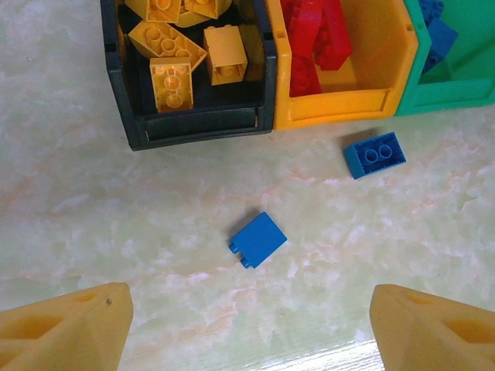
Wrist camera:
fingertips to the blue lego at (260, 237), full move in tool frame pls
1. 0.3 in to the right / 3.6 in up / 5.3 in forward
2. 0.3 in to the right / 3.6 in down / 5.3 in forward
2

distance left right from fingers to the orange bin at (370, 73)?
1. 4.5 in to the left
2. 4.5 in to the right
2

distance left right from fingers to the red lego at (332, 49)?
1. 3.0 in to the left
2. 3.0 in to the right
2

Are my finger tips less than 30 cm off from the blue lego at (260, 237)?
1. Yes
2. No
1

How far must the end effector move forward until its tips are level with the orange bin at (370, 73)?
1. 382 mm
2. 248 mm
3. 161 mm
2

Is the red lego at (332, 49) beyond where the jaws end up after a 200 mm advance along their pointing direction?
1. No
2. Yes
2

